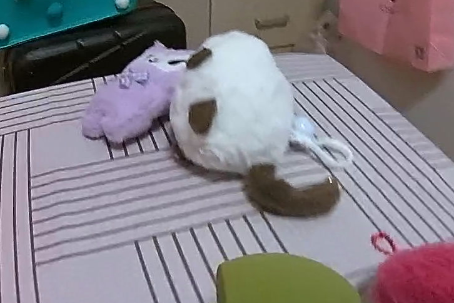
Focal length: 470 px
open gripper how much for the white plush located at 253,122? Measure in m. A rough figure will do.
0.07m
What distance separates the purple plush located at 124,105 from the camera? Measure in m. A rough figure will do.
0.28m
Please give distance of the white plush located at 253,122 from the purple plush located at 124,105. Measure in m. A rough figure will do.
0.09m
